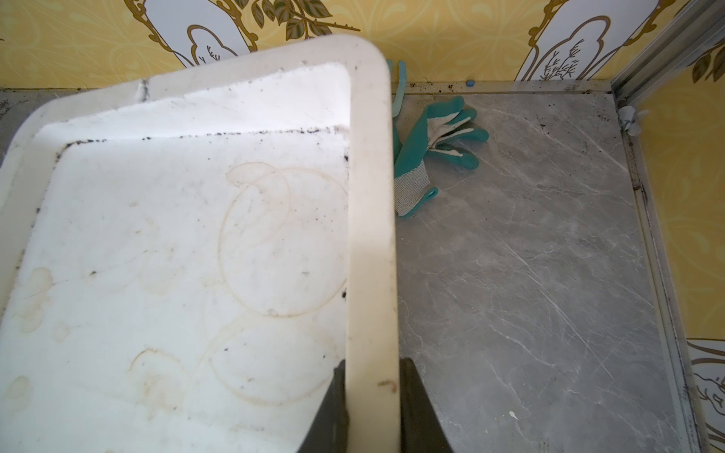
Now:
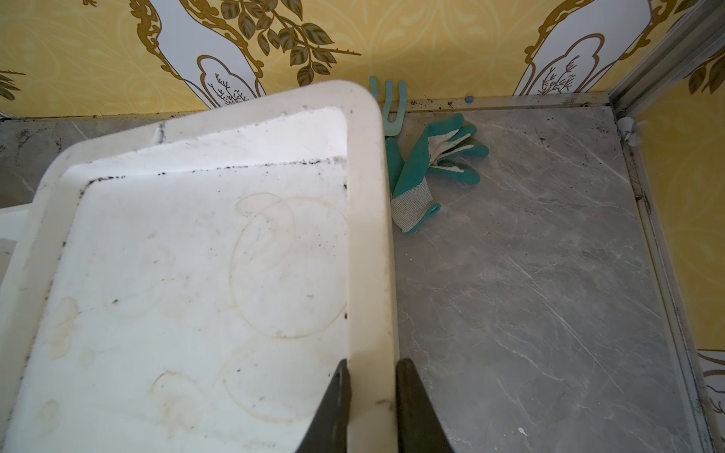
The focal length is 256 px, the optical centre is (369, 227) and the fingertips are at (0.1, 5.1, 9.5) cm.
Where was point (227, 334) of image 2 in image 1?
[214, 310]
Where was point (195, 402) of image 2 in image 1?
[178, 382]
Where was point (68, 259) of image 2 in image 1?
[42, 227]
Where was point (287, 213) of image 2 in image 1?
[282, 184]
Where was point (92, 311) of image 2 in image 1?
[68, 283]
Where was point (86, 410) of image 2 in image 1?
[55, 384]
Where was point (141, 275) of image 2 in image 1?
[121, 245]
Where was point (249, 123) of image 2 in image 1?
[242, 80]
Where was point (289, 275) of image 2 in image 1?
[283, 250]
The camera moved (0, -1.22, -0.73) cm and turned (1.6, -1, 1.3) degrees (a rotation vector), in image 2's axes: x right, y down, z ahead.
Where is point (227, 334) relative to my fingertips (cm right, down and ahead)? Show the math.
Same point in image 1: (214, 310)
Lens distortion: small, but non-square pixels can throw off triangulation
Estimated depth ≈ 12.6 cm
Right of the camera ≈ -7.1 cm
Down from the camera ≈ 4.9 cm
Offset = (right, down, depth) - fingertips = (-7.1, 4.9, 12.6) - (0.1, 5.1, 9.5) = (-7.2, -0.2, 3.1) cm
Between the fingers? no
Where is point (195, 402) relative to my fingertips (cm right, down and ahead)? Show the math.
Same point in image 1: (178, 382)
Lens distortion: small, but non-square pixels can throw off triangulation
Estimated depth ≈ 12.0 cm
Right of the camera ≈ -8.3 cm
Down from the camera ≈ 7.7 cm
Offset = (right, down, depth) - fingertips = (-8.3, 7.7, 12.0) - (0.1, 5.1, 9.5) = (-8.4, 2.6, 2.5) cm
Between the fingers? no
